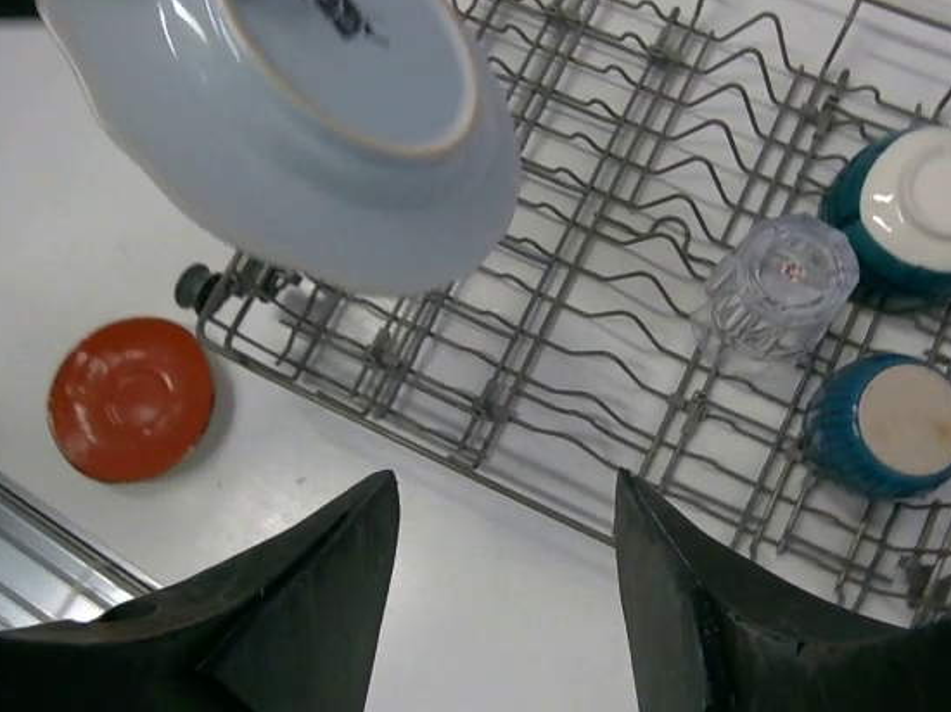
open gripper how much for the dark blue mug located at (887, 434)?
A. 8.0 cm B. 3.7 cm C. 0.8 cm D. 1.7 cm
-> A
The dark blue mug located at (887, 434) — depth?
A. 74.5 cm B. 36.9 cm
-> B
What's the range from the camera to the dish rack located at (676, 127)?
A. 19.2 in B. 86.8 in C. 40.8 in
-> A
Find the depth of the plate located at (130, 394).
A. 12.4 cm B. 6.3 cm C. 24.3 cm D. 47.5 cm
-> D
